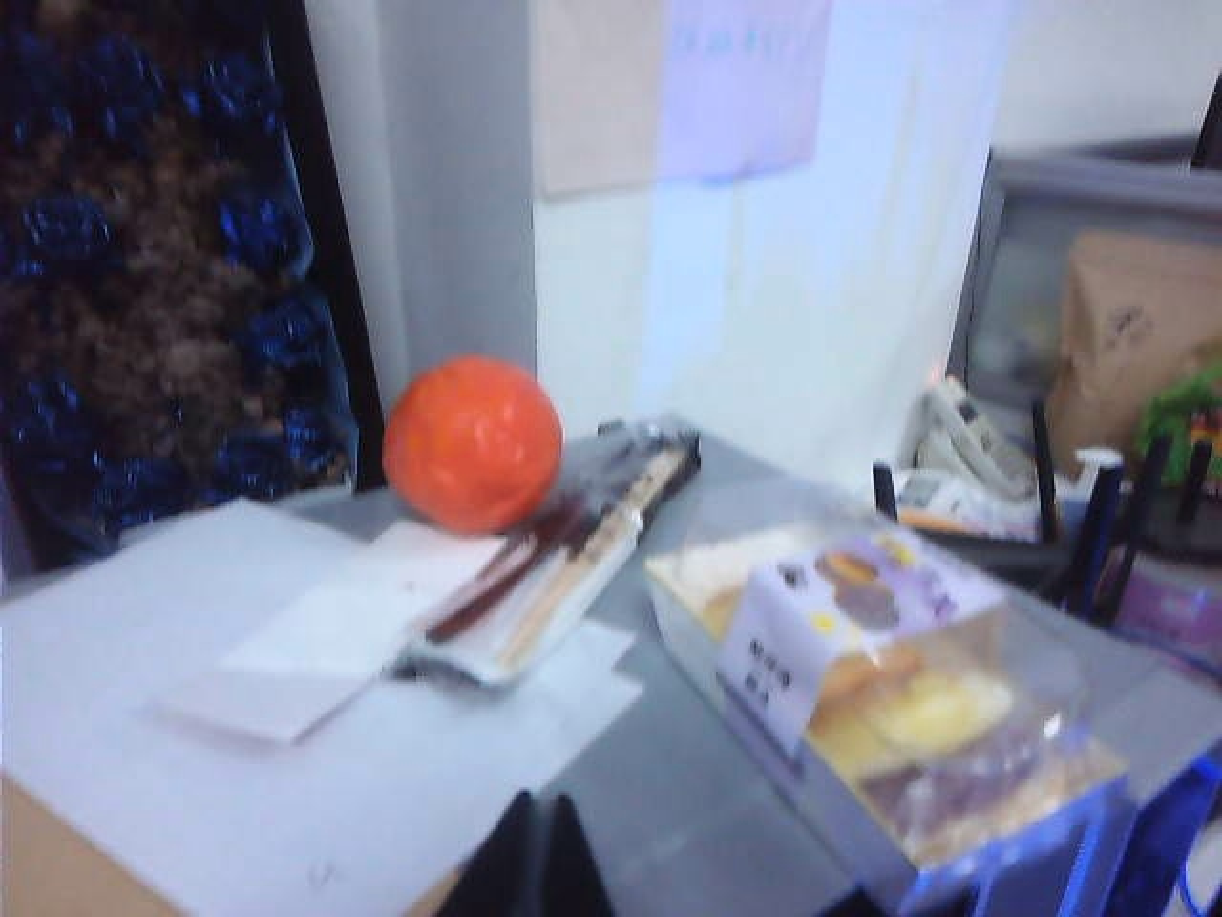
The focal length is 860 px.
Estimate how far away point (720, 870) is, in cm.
23.3
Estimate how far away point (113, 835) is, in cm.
23.1
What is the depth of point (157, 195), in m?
0.512
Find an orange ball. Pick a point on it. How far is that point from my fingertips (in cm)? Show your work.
Where the fingertips would meet: pixel (542, 808), depth ≈ 9.5 cm
Orange ball: pixel (472, 440), depth ≈ 35.0 cm
Forward = object depth - fingertip depth = 35.0 - 9.5 = 25.5 cm
Right of the fingertips ≈ -5.3 cm
Down from the fingertips ≈ -4.6 cm
Straight-line distance = √(forward² + right² + down²) = √(25.5² + (-5.3)² + (-4.6)²) = 26.4 cm
